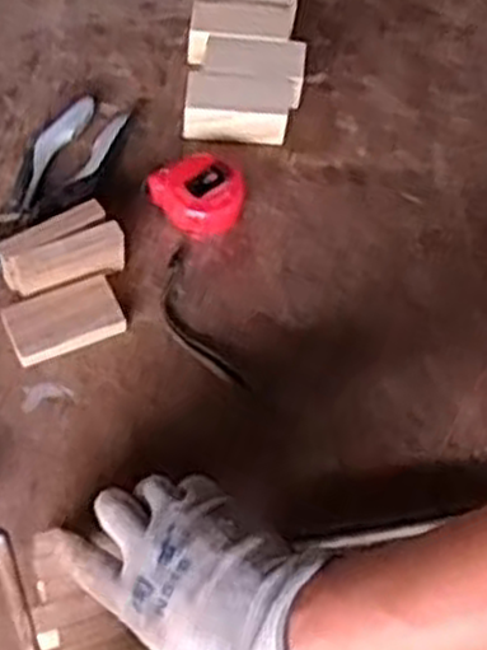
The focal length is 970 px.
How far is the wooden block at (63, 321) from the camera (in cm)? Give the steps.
Endpoints: (9, 341), (117, 301)
Actual size ≈ 8.5 cm
Size in pixels = √((117 - 9)² + (341 - 301)²) = 115 px
Distance from the camera = focal length · actual size / size in pixels = 970 · 8.5 / 115 = 71.7 cm
